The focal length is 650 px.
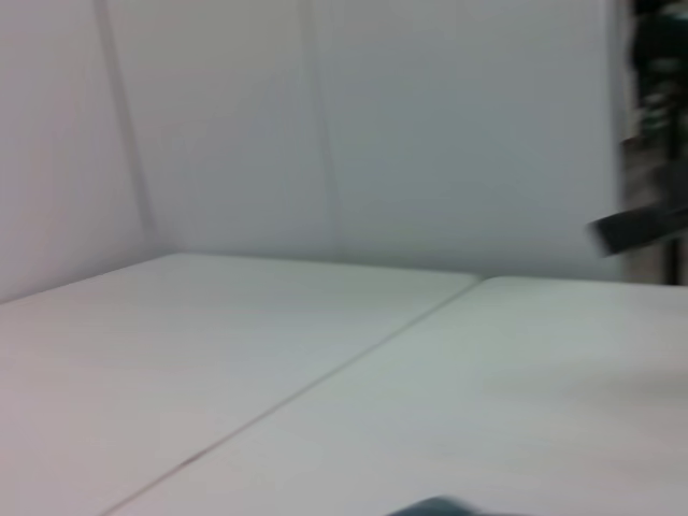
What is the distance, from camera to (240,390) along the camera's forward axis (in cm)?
53.4

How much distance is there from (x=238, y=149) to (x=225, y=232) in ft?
0.466

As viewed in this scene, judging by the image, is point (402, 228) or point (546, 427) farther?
point (402, 228)

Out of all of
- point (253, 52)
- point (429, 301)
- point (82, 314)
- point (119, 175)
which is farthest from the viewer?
point (119, 175)

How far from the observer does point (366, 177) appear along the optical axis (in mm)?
901

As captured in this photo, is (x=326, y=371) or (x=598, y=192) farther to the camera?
(x=598, y=192)

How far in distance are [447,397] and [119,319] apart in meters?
0.453

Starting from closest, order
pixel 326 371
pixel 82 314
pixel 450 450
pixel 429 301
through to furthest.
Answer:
pixel 450 450 → pixel 326 371 → pixel 429 301 → pixel 82 314

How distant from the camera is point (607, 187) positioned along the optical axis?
29.23 inches

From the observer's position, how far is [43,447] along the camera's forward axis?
47.5 centimetres

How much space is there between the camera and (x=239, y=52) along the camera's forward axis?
95.6 centimetres

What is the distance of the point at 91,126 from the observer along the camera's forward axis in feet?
3.410

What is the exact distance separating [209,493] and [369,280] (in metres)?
0.468

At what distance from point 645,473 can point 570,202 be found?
0.459 meters

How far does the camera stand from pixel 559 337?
56.8cm

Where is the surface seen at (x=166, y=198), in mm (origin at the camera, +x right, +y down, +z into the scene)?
(-290, -108, 1114)

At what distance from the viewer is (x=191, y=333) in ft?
2.283

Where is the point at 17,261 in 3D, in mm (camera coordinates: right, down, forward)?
(-453, 0, 938)

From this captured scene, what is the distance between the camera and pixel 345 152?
0.908 metres

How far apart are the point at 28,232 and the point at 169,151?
255mm

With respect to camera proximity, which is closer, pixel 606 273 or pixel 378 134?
pixel 606 273

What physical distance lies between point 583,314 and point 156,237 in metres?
0.766

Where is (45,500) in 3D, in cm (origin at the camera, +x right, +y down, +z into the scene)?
(-17.9, 14.6, 40.5)
